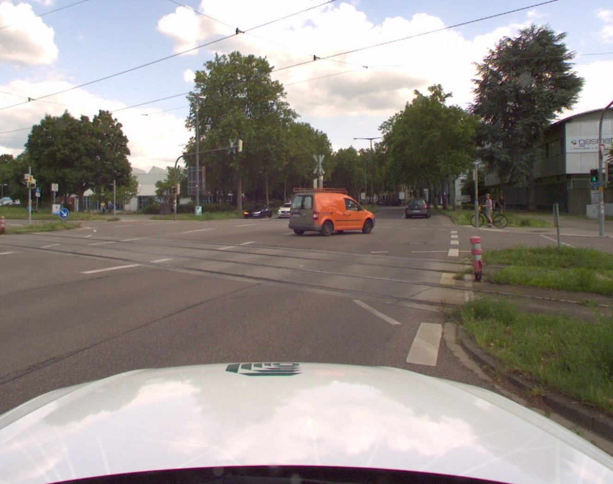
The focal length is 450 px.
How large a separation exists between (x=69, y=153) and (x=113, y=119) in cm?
810

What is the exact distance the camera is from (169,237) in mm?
18758

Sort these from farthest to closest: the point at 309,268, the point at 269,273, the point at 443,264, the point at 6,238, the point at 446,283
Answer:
the point at 6,238 → the point at 443,264 → the point at 309,268 → the point at 269,273 → the point at 446,283

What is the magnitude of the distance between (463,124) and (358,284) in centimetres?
3773

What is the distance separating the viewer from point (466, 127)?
4369cm

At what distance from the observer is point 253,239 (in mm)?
17225

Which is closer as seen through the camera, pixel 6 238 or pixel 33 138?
pixel 6 238

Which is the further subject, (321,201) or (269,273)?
(321,201)

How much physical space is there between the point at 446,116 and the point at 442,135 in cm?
449

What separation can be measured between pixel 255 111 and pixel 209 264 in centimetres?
4047

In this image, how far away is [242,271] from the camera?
966 centimetres

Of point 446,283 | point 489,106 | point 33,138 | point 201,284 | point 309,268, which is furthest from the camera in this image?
point 33,138

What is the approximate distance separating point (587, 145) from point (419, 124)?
47.9 feet

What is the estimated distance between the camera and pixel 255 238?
17.6 metres

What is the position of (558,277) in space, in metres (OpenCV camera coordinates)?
(4.27, 0.56, 8.41)

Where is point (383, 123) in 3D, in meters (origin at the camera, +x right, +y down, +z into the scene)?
(11.50, -18.08, 69.32)

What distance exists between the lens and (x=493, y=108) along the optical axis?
44.7 m

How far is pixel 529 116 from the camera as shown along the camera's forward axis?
1842 inches

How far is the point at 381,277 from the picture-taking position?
30.0 ft

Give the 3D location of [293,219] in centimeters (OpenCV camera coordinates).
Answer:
(-61, -94, 1841)

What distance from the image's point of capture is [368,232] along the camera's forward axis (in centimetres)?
2101

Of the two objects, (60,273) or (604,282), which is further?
(60,273)

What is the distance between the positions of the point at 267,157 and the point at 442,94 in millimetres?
18454
